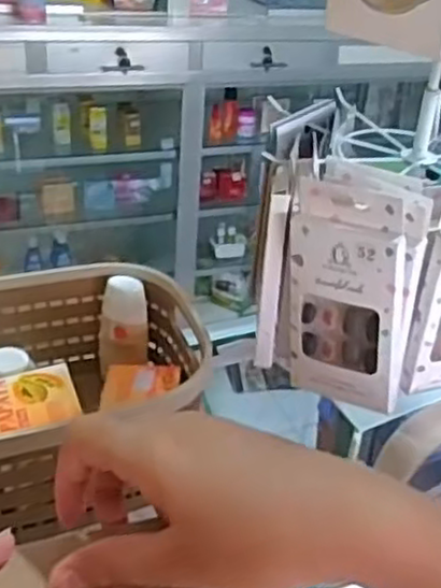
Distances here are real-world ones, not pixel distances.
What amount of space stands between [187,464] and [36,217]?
5.517 feet

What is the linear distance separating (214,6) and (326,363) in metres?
1.617

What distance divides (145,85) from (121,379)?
1366 mm

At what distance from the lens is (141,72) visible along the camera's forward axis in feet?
5.759

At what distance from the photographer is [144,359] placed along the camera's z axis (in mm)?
585

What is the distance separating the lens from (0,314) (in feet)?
1.870

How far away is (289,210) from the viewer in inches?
18.12

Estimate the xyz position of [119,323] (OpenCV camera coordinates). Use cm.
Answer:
(-7.4, 2.0, 58.3)

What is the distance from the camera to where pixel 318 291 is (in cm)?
45.9

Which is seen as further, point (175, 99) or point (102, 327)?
point (175, 99)

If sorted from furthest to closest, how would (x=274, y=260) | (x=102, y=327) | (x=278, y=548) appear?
(x=102, y=327) → (x=274, y=260) → (x=278, y=548)

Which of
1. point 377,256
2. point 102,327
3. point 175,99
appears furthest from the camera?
point 175,99

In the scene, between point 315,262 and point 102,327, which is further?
point 102,327

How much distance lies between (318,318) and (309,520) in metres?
0.193

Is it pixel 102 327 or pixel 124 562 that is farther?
pixel 102 327

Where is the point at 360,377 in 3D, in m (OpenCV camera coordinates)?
(0.088, 0.051, 0.472)

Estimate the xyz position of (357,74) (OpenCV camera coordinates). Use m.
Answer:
(0.349, -0.559, 1.853)

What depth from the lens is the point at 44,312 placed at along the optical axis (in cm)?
58.2

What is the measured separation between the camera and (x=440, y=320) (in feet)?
1.529

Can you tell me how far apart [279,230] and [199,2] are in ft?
5.220

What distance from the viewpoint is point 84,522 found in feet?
1.205

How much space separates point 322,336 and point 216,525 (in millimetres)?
198

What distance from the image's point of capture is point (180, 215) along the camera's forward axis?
196.4 centimetres
